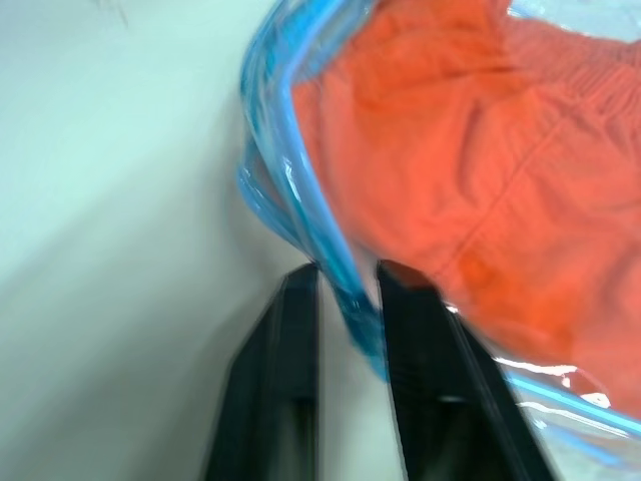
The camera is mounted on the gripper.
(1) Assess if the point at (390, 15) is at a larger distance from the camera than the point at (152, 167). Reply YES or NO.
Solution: YES
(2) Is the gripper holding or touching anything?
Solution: Yes, its dark jaws are at a blue strip along the edge of a clear plastic bag.
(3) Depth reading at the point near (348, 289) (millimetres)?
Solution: 89 mm
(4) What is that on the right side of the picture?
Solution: It looks like a piece of orange fabric with gathered folds, inside clear plastic.
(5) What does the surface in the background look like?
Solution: It is a plain, pale surface with soft shadows on it.
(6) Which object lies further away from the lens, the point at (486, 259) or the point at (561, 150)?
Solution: The point at (561, 150)
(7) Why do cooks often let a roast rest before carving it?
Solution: So it keeps more of its juices.
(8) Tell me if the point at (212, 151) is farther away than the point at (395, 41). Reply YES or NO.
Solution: NO
